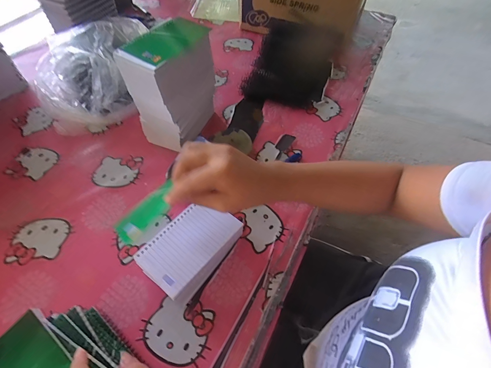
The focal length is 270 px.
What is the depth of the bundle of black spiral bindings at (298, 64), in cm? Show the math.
Edge pixels: (310, 23), (278, 103)
Physical size ≈ 20.3 cm
Size in the image = √((310 - 278)² + (103 - 23)²) = 86 px
Distance = focal length × physical size / size in the image = 270 × 20.3 / 86 = 63.7 cm
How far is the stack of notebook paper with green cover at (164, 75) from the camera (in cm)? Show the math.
Edge pixels: (174, 18), (174, 150)
Physical size ≈ 23.8 cm
Size in the image = 150 - 18 = 132 px
Distance = focal length × physical size / size in the image = 270 × 23.8 / 132 = 48.7 cm
